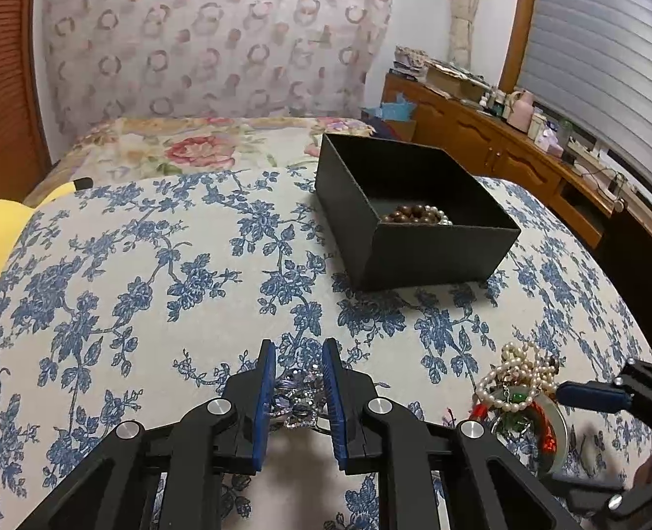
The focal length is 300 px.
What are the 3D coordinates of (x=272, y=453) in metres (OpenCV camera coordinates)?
(-0.023, 0.086, 0.119)

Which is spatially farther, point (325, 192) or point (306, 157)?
point (306, 157)

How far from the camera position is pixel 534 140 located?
4.027 feet

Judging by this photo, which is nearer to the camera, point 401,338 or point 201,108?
point 401,338

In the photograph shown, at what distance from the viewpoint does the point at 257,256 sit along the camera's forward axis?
206mm

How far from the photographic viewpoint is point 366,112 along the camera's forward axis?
6.209 ft

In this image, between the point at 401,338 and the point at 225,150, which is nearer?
the point at 401,338

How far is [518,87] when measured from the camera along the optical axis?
142.6cm

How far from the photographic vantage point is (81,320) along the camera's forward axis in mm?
139

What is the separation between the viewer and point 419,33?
175.2 centimetres

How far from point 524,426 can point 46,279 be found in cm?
34.5

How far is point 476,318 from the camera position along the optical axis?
0.661 ft

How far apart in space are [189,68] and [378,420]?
6.831ft

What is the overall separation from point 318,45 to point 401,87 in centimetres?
64.6

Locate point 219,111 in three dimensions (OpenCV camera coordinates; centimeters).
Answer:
(-69.2, -103.7, 175.7)

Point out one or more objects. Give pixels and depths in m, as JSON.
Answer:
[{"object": "crystal hair comb", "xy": [298, 399], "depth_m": 0.122}]

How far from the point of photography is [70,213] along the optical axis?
7.96 inches

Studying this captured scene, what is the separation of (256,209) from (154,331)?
0.13 m
